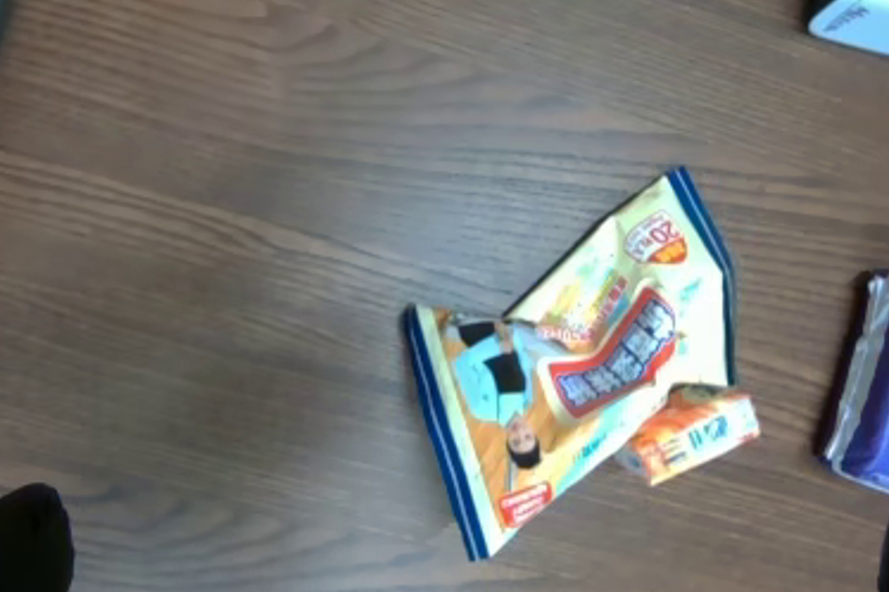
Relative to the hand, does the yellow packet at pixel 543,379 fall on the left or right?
right
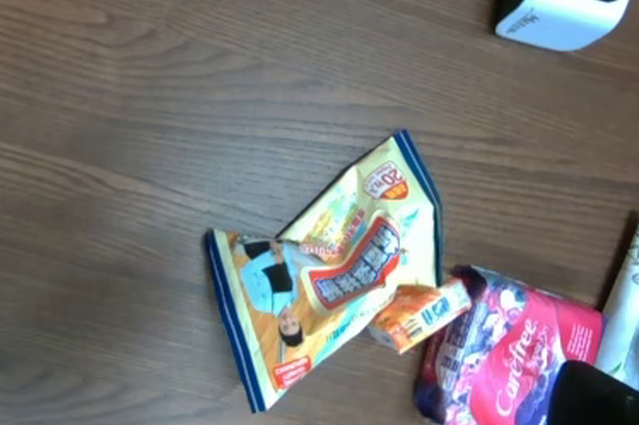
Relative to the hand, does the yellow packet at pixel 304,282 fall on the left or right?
right
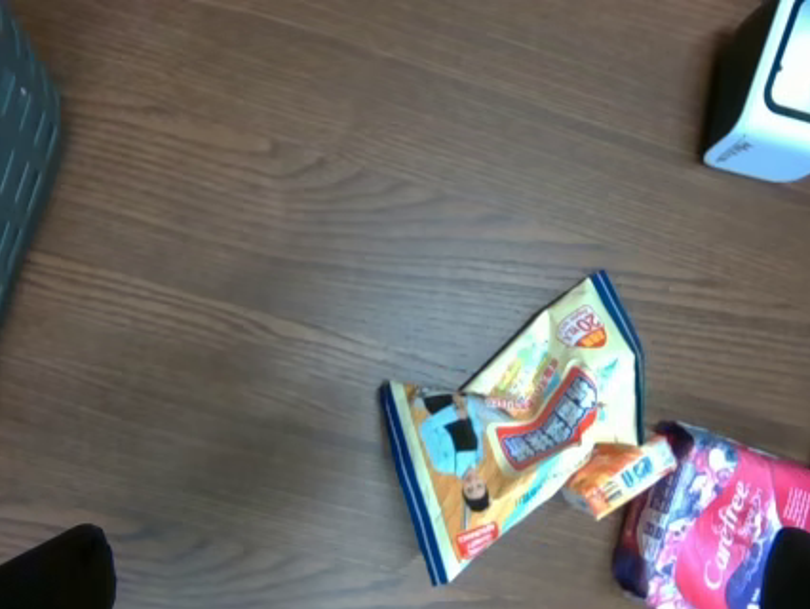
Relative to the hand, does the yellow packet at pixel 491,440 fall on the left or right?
right
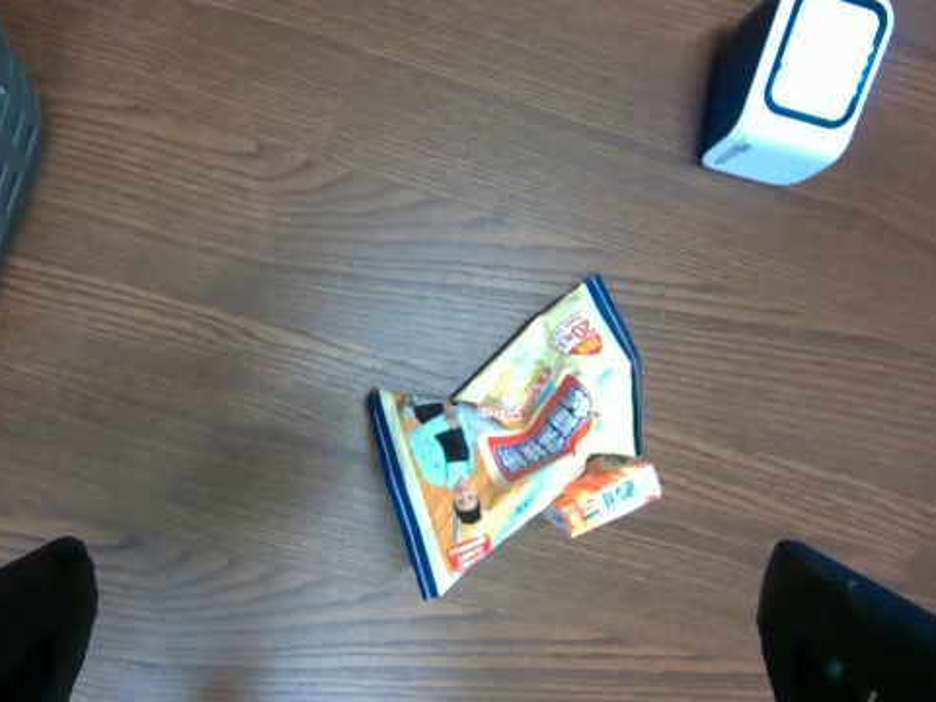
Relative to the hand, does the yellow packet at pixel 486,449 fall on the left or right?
right
